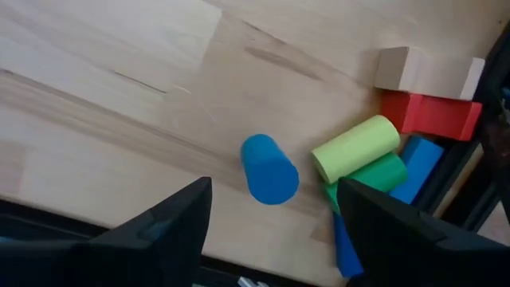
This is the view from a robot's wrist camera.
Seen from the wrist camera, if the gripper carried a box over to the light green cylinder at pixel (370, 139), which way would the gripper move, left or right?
Right.
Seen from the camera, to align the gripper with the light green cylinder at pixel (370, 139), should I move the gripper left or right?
Right.
